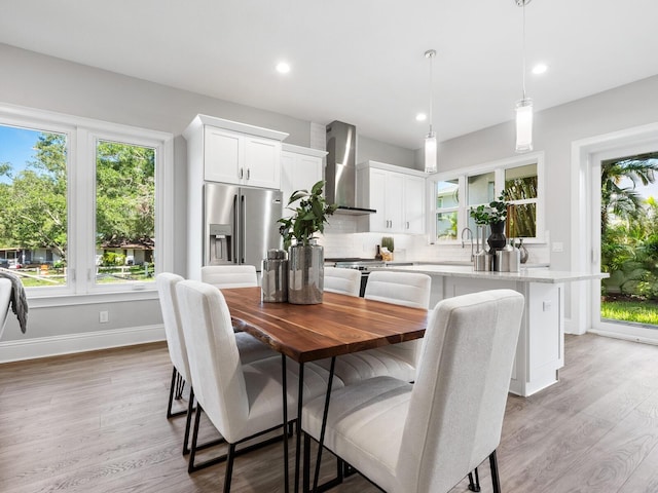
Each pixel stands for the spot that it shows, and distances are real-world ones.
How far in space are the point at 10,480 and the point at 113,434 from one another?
435 millimetres

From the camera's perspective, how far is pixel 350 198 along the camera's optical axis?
514cm

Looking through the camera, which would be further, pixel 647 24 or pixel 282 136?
pixel 282 136

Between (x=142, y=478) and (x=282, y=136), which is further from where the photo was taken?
(x=282, y=136)

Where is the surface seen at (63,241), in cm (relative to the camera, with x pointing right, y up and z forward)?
(-264, 5, 342)

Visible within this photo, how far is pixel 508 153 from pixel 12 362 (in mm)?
6082

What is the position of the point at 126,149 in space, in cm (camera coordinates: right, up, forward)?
(-219, 105, 374)

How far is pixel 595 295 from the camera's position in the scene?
424cm

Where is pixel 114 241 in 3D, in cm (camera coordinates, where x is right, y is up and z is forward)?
(-229, 5, 368)

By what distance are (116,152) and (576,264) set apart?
5.39 metres

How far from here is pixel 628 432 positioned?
6.28 ft

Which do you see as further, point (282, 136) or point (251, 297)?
point (282, 136)

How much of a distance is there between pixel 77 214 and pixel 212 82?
1.94 meters

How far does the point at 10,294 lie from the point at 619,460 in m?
3.43

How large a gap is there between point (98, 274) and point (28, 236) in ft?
2.22

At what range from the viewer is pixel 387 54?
322 cm

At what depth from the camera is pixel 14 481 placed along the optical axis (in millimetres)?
1511

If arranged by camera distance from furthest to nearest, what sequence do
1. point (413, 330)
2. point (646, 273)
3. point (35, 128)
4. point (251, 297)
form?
point (646, 273), point (35, 128), point (251, 297), point (413, 330)

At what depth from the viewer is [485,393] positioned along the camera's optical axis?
37.9 inches

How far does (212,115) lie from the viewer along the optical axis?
411cm

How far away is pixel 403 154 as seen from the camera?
6.14m

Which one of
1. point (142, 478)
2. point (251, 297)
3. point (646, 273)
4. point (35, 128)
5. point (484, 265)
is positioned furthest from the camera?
point (646, 273)

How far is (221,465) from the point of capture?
5.35ft
